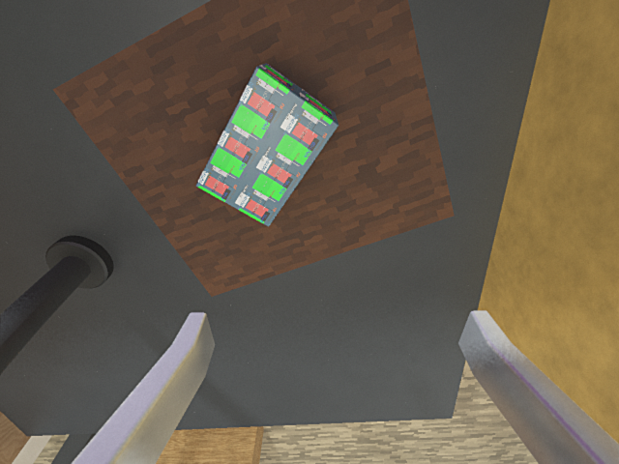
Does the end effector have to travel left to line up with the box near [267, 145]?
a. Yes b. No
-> a
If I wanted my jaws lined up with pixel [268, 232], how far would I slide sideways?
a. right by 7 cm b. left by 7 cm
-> b
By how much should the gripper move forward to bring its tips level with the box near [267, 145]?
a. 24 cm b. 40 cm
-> a
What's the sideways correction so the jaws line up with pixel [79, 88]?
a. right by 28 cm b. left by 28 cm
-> b
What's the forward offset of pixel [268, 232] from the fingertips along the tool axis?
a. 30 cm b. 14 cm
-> a
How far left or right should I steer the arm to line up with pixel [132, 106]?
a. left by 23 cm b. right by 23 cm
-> a
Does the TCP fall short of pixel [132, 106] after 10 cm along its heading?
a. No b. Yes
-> b
